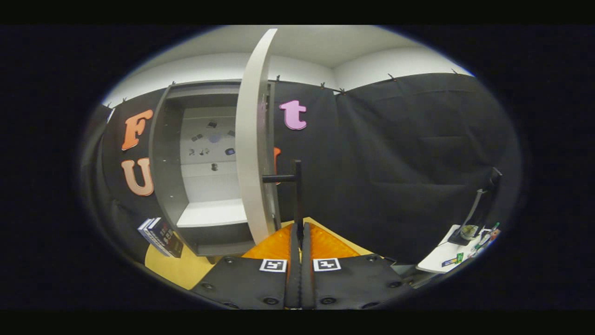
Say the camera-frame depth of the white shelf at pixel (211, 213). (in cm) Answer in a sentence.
I'd say 55.4cm.
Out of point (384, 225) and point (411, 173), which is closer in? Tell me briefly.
Going with point (411, 173).
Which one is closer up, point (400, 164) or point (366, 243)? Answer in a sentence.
Point (400, 164) is closest.
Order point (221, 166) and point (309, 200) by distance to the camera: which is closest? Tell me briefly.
Going with point (221, 166).
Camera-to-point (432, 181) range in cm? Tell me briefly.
67.1cm, roughly.
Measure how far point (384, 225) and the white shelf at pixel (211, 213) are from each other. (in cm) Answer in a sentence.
I'd say 112.0cm.
